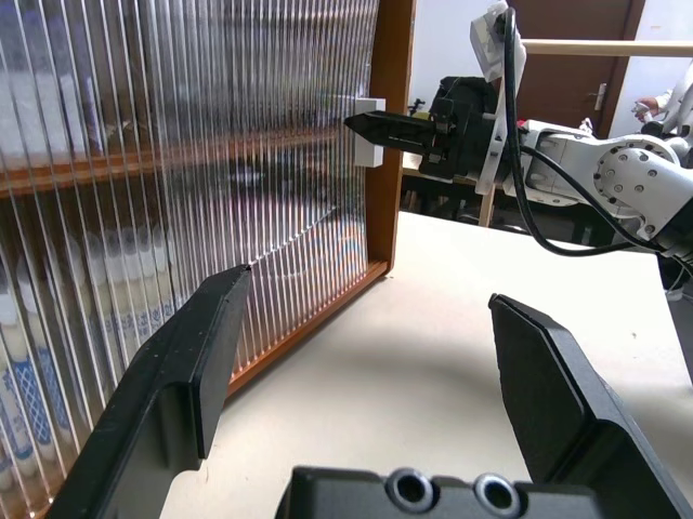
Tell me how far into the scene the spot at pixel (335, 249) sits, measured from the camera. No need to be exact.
around 0.38 metres

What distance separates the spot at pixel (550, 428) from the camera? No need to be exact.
around 0.08 metres

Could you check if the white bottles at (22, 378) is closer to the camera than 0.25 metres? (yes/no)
yes

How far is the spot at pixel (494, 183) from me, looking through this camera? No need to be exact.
around 0.33 metres

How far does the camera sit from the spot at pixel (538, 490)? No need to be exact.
around 0.06 metres

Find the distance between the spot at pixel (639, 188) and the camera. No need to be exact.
around 0.30 metres

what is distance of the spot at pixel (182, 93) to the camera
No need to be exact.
around 0.21 metres

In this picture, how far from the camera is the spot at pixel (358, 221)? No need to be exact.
around 0.40 metres

